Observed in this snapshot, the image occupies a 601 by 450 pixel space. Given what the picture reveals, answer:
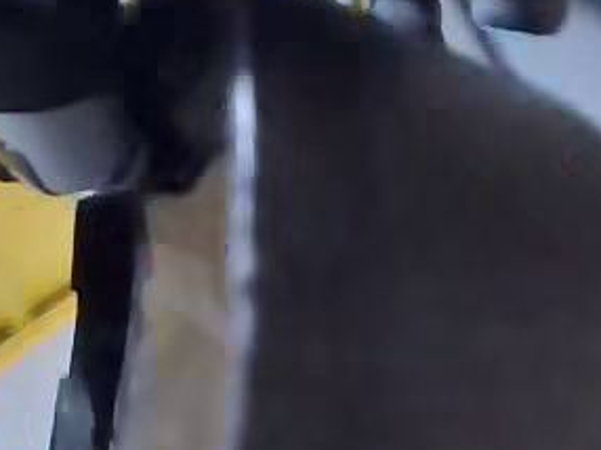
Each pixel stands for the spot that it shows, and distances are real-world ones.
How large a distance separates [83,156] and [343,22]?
0.041m

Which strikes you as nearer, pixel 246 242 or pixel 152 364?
pixel 246 242

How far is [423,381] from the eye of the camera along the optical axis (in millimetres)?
87

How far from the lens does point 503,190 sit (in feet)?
0.324

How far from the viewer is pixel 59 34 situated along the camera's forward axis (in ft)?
0.240

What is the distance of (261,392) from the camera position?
0.083 m

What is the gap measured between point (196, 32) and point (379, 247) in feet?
0.122

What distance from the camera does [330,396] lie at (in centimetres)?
8.5

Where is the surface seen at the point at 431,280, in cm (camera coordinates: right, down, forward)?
(1.8, 0.8, 9.1)

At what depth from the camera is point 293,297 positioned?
8.3cm

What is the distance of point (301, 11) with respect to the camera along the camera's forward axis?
87mm

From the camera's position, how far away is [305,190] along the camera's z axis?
0.084 metres

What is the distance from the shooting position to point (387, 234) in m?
0.091

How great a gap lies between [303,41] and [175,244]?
0.118 feet

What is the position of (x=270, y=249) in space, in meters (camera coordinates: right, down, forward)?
(-0.004, 0.003, 0.079)

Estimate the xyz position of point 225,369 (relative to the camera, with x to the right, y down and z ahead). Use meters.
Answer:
(-0.009, 0.018, 0.087)

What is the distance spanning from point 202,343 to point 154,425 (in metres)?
0.024

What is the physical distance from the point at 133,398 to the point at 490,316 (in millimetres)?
68

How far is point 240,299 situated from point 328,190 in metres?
0.018
